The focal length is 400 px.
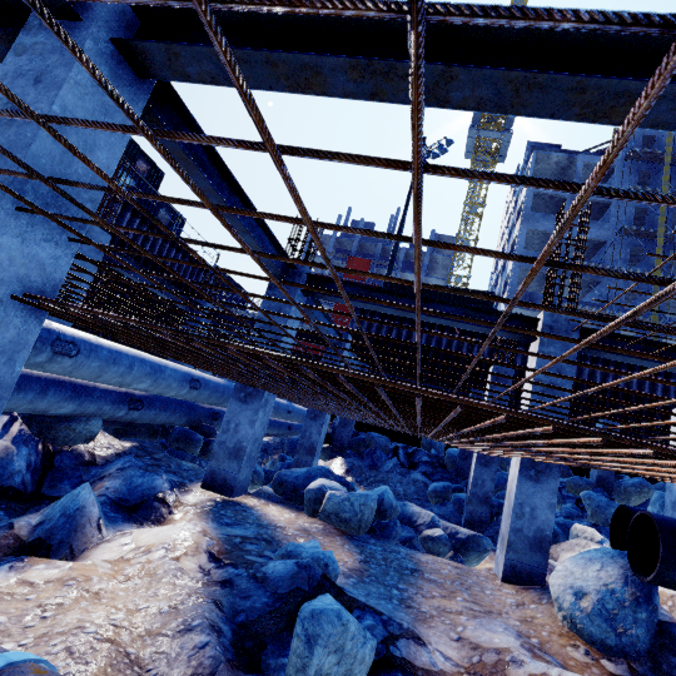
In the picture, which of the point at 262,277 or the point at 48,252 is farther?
the point at 48,252

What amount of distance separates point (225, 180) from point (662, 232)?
128 feet

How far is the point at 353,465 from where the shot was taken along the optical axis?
15062mm

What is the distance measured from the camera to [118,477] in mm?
6421

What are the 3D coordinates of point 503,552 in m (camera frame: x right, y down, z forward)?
(2.53, 3.24, 5.96)

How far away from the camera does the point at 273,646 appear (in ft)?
10.1

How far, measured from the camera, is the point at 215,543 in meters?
4.53

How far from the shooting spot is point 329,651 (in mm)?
2336

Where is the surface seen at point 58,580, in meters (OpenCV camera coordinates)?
(-2.33, 2.03, 3.54)

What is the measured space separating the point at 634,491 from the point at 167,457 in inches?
581

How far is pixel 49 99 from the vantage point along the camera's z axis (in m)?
2.81

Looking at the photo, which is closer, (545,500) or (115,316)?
(115,316)

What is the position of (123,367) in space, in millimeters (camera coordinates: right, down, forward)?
(-3421, 465, 6677)

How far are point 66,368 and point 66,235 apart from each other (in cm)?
342

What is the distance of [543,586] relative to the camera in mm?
5664

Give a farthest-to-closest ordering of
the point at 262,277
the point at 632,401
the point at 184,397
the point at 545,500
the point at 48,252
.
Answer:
the point at 632,401 > the point at 184,397 > the point at 545,500 > the point at 48,252 > the point at 262,277

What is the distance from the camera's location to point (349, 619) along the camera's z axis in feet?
8.25

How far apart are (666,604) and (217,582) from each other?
574 cm

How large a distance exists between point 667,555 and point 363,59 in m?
5.08

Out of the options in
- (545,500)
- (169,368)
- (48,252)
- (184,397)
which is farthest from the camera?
(184,397)

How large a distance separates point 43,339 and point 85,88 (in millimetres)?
3510

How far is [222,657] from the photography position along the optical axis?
264cm

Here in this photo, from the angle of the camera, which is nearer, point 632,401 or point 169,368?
point 169,368
